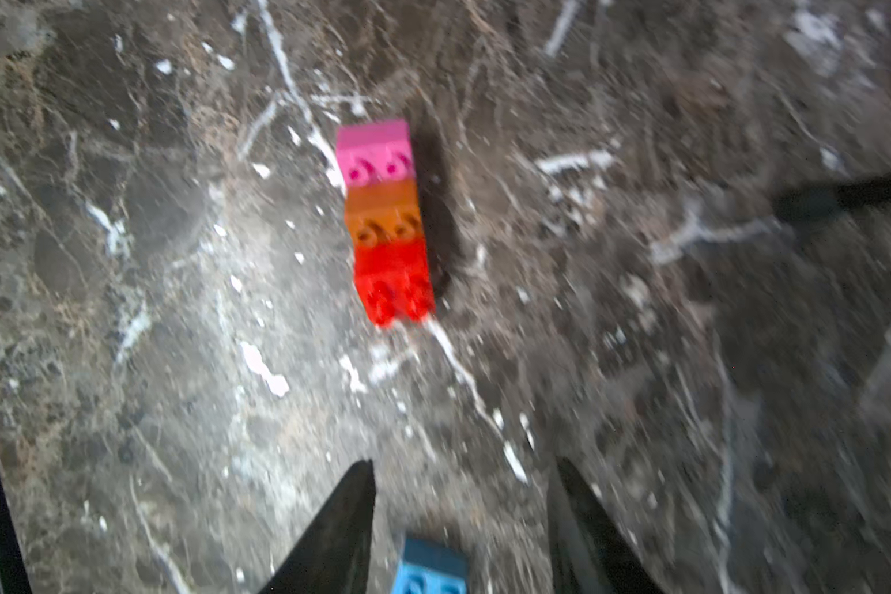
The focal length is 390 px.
How should the TCP move, along its own three axes, to reach the pink brick at x=373, y=146?
=> left by 3.5 centimeters, up by 5.4 centimeters, forward by 10.2 centimeters
Across and up/down, how far is the orange brick at x=380, y=206 from where the TCP is pointing?
=> left by 3.2 centimeters, up by 3.3 centimeters
Current distance from fingertips to the small blue studded brick at x=430, y=568?
=> 12.1 centimeters
